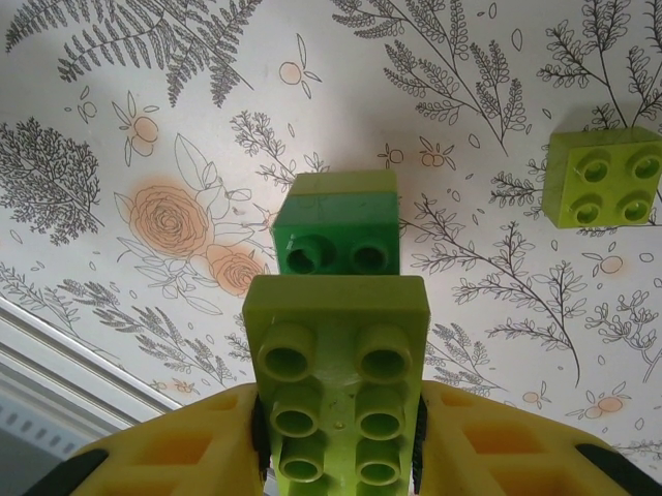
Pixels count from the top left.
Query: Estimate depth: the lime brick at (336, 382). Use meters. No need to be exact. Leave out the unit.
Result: 0.08
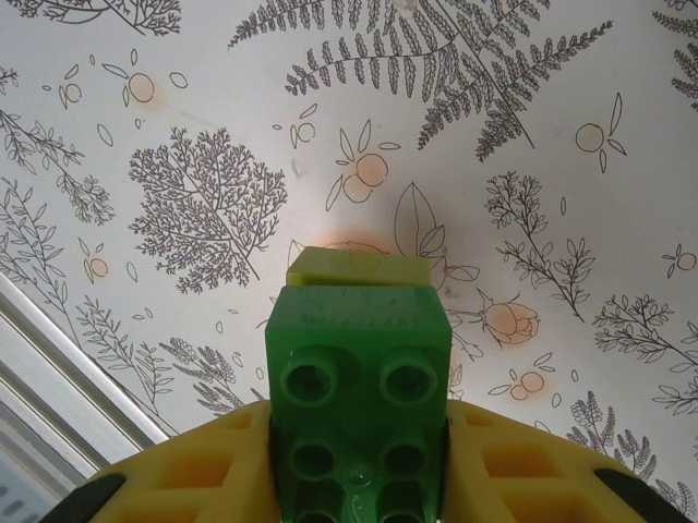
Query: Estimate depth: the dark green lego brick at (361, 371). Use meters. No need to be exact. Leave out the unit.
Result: 0.07
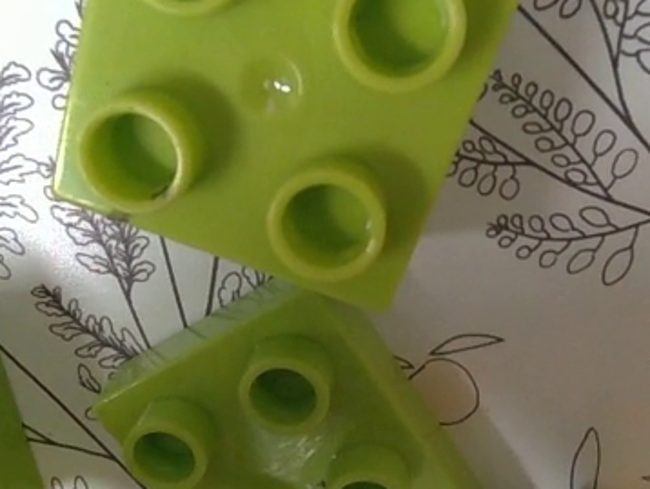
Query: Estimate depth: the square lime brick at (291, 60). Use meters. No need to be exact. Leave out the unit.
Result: 0.06
